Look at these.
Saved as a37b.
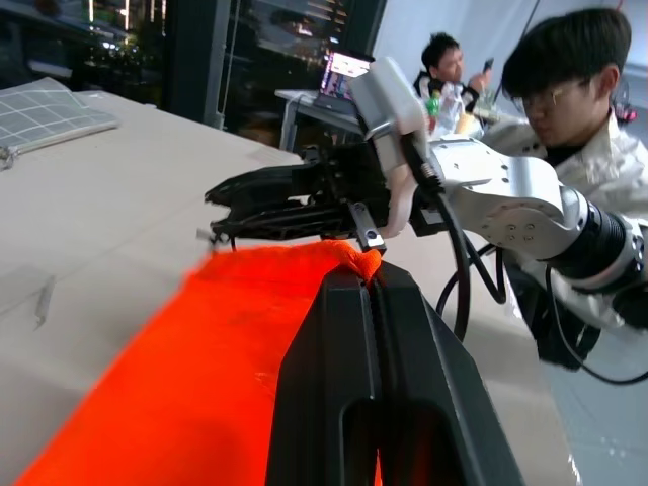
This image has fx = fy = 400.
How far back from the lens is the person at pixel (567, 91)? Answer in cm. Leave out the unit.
75.3
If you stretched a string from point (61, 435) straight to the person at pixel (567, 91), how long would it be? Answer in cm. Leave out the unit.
90.5
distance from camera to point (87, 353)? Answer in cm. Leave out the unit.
23.9
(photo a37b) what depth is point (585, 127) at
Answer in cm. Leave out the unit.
79.1
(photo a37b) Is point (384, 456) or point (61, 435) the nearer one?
point (384, 456)
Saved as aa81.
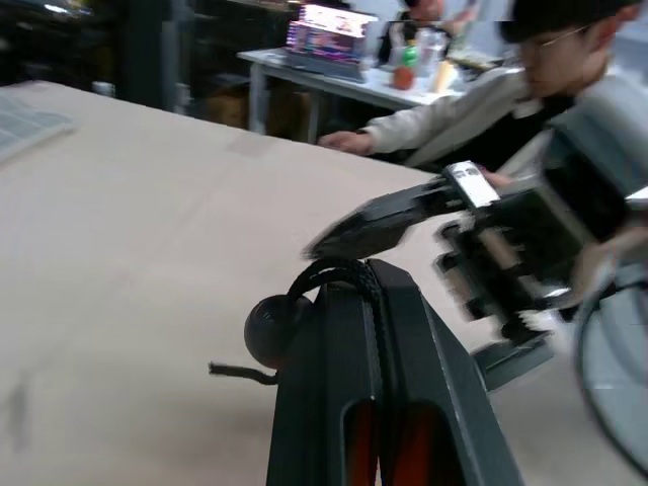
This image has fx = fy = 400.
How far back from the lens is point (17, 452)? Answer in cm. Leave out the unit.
19.8
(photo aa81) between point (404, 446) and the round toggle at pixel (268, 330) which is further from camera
round toggle at pixel (268, 330)
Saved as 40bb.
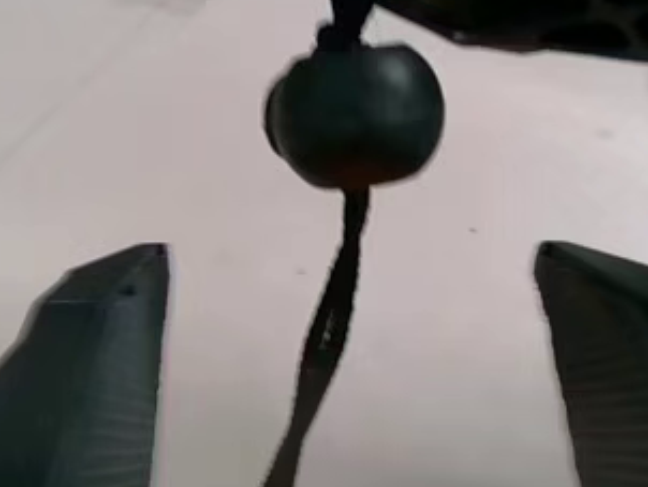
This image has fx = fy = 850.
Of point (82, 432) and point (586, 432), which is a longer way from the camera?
point (586, 432)
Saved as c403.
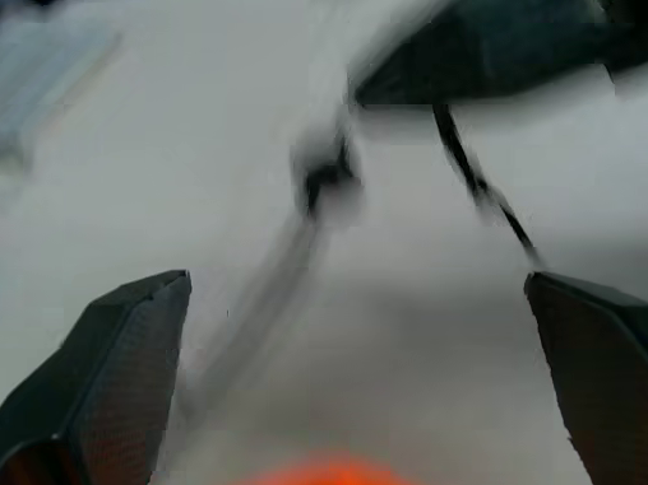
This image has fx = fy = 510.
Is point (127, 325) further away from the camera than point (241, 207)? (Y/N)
N
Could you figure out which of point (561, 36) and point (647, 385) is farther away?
point (561, 36)
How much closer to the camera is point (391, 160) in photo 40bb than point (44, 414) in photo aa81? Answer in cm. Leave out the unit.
12.8
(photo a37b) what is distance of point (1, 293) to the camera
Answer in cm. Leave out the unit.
26.4
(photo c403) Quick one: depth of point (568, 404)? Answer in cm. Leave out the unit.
8.7
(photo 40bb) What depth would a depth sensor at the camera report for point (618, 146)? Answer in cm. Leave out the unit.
46.2
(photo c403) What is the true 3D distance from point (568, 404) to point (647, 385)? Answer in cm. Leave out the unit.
2.3
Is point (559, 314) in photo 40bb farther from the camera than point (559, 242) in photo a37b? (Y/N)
N
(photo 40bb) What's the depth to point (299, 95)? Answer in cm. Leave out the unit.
8.7
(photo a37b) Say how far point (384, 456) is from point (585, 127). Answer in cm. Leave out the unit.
93.4
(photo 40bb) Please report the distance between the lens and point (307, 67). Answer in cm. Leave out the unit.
8.7
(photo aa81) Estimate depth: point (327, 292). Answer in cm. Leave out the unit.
8.0
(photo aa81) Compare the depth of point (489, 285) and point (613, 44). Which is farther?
point (613, 44)
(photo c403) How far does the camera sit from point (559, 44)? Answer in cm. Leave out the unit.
10.9
